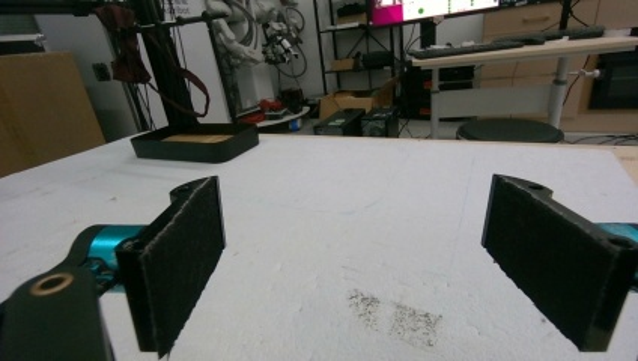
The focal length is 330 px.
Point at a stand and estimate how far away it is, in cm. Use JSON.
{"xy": [194, 143], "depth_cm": 45.0}
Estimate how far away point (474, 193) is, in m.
0.285
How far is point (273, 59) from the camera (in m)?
3.087
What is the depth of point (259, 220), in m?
0.286
